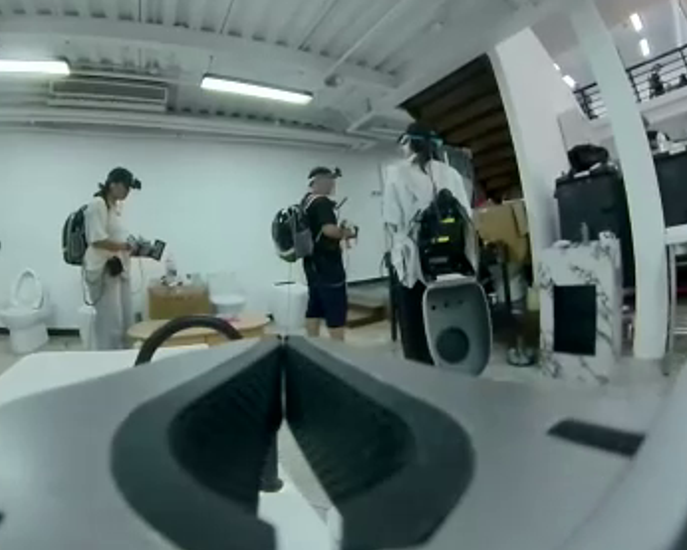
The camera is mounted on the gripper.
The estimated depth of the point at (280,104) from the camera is 3.39 metres.
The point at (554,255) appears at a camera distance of 1.70 metres.
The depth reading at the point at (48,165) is 2.18 metres.
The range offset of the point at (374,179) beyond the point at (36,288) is 2.54 metres.
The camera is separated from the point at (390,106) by 3.31 metres.
